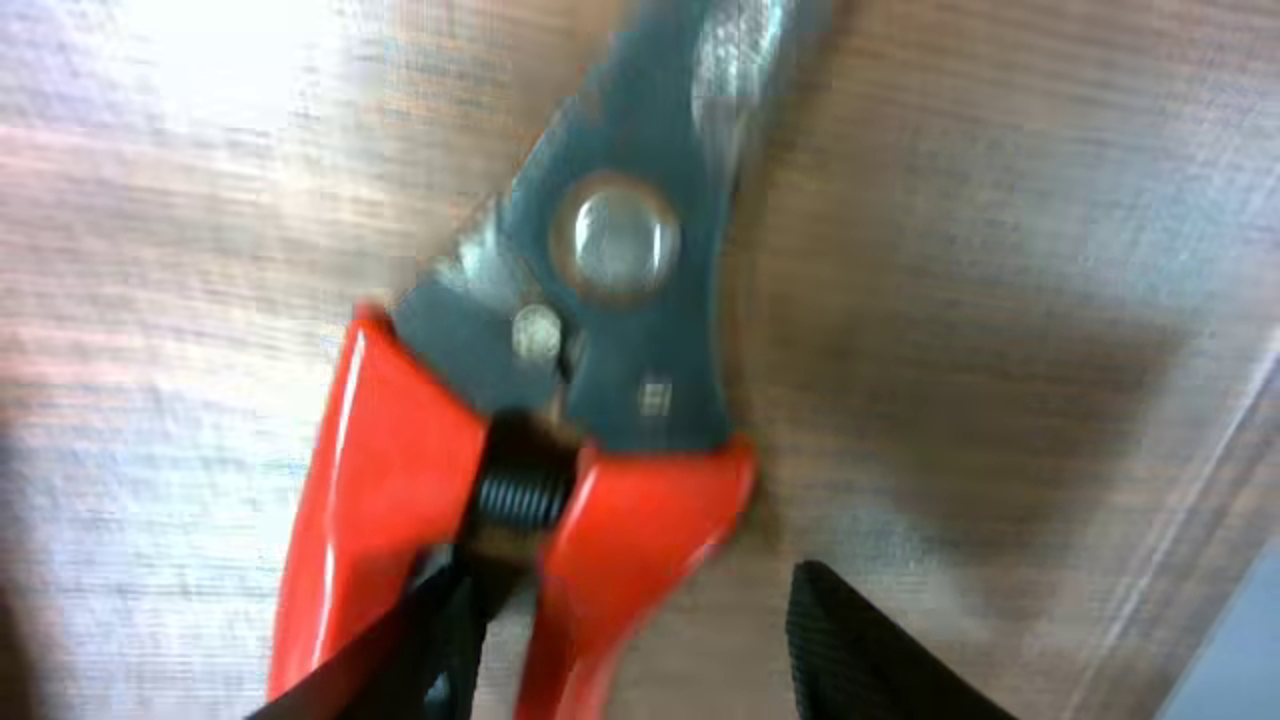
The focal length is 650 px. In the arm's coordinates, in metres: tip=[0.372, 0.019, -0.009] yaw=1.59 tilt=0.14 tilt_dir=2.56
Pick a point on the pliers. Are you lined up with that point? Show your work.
Pliers: pixel (609, 221)
Spot straight below the gripper: (636, 592)
Gap right in the image ≈ -0.004 m
Gap up in the image ≈ 0.054 m
Image right, in the arm's axes = (cos(yaw), sin(yaw)) = (cos(1.59), sin(1.59)) = (-0.019, 1.000)
Image up, in the arm's axes = (-sin(yaw), cos(yaw)) = (-1.000, -0.019)
Move = gap right · image right + gap up · image up = -0.004 · (-0.019, 1.000) + 0.054 · (-1.000, -0.019) = (-0.054, -0.005) m
Target = tip + move = (0.372, 0.019) + (-0.054, -0.005) = (0.318, 0.014) m
Distance to move = √((-0.054)² + (-0.005)²) = 0.054 m
Lined up (within 0.02 m)? 0.054 ≥ 0.02, so no
